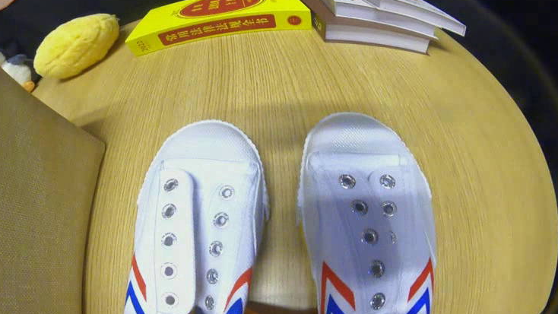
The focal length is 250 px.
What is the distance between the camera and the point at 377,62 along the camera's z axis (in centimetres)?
27.1

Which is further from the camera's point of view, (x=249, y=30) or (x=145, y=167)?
(x=249, y=30)

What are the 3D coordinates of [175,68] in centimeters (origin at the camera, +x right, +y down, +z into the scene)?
(-12.0, -13.6, 28.2)

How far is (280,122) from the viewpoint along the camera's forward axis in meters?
0.218

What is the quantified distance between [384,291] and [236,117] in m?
0.193

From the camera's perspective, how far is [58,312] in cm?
9.4

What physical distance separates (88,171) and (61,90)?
0.301m

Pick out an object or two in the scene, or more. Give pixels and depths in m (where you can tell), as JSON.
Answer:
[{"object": "storage box", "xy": [4, 232], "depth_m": 0.076}, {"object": "yellow plush toy", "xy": [77, 44], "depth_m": 0.263}, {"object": "yellow book", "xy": [217, 19]}, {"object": "wooden counter", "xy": [483, 179]}]

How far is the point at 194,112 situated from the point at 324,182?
0.159 metres

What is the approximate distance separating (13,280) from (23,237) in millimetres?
36

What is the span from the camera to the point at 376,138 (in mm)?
153

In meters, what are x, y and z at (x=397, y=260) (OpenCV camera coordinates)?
(0.065, 0.055, 0.109)

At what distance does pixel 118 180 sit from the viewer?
0.195 meters

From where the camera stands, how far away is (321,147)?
0.150m

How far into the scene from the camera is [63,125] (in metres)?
0.154

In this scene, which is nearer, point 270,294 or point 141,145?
point 270,294

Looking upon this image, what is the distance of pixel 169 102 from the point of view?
0.810 ft
